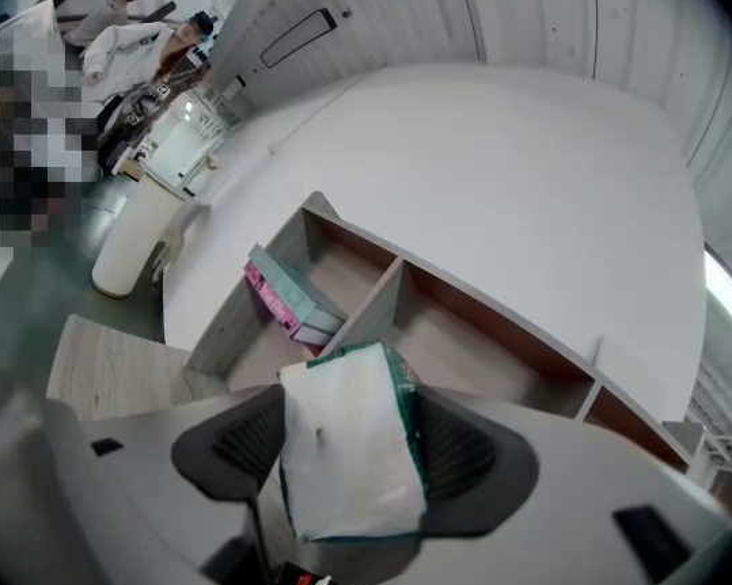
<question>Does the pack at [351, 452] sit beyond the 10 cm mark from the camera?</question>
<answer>no</answer>
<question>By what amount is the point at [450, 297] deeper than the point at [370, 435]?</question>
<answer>24.2 cm</answer>
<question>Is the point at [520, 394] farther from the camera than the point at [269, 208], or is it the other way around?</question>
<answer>the point at [269, 208]</answer>
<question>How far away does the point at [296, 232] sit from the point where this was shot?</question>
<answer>48.2 cm</answer>
